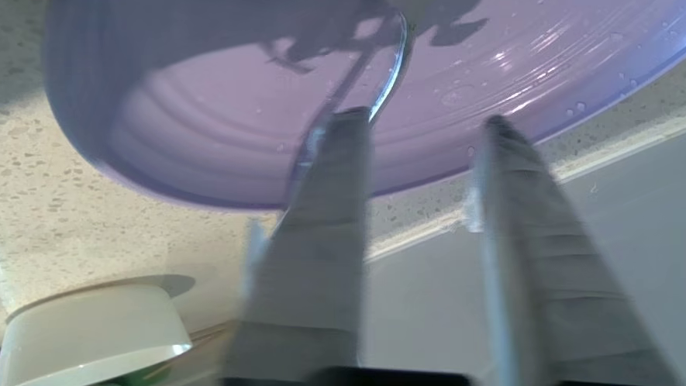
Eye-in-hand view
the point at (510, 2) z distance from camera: 14 cm
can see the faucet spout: no
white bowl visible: yes
